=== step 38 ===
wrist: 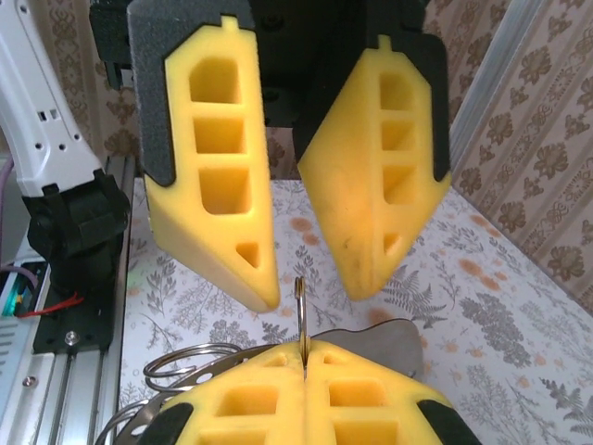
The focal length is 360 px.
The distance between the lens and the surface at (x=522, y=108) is 74.3 centimeters.
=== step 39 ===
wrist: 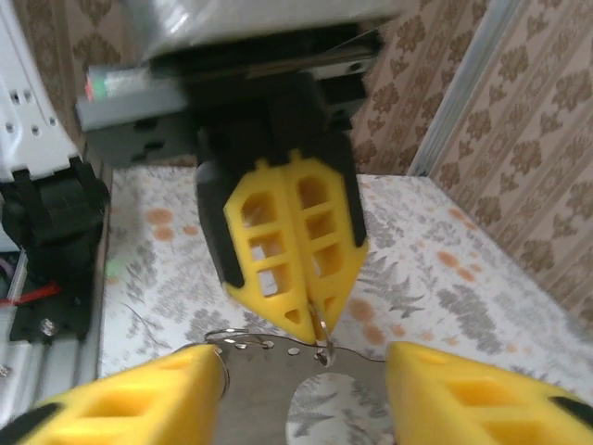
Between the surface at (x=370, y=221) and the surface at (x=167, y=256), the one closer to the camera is the surface at (x=167, y=256).
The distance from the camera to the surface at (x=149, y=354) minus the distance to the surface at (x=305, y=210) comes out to 26.7 centimeters.
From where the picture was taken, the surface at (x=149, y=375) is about 7.4 centimeters away.
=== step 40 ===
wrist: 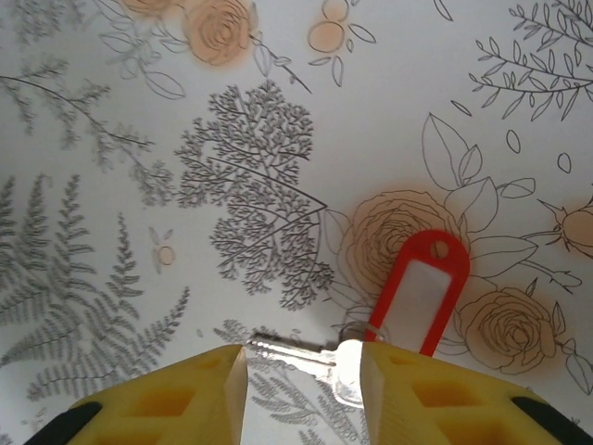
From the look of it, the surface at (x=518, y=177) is 11.1 centimeters from the camera.
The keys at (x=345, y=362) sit 12.6 centimeters from the camera.
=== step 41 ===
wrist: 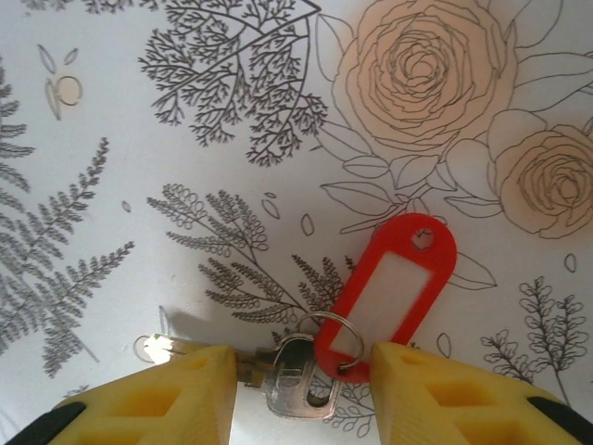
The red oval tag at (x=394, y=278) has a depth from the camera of 9.3 centimeters.
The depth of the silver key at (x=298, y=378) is 9.9 centimeters.
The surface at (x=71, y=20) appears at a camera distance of 9.2 centimeters.
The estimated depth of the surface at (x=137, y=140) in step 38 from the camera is 67.1 centimeters.
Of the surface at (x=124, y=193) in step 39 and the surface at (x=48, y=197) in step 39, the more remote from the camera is the surface at (x=124, y=193) in step 39.
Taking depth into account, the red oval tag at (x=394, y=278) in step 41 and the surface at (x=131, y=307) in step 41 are 7.3 centimeters apart.
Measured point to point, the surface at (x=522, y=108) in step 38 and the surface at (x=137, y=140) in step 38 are 77.2 centimeters apart.
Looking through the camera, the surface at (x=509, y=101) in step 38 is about 76.9 centimeters away.
